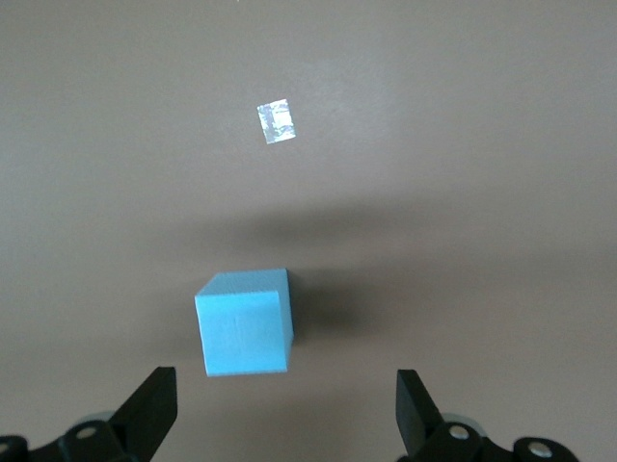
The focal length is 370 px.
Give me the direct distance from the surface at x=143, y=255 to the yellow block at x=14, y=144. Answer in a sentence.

I can't spot any yellow block.

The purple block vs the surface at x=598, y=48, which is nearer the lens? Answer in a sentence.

I don't see the purple block anywhere in the frame.

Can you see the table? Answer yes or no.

yes

